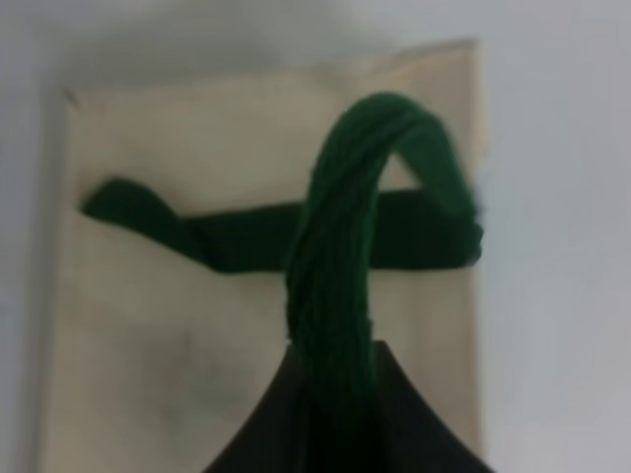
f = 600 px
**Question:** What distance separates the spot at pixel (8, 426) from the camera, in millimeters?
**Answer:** About 322 mm

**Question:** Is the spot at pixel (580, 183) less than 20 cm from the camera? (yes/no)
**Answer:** No

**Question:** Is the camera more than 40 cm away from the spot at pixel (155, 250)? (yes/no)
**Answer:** No

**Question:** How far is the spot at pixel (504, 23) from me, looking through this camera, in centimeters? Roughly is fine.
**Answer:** About 36 cm

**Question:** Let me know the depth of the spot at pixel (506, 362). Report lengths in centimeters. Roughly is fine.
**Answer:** About 33 cm

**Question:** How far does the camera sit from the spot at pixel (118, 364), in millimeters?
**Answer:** About 327 mm

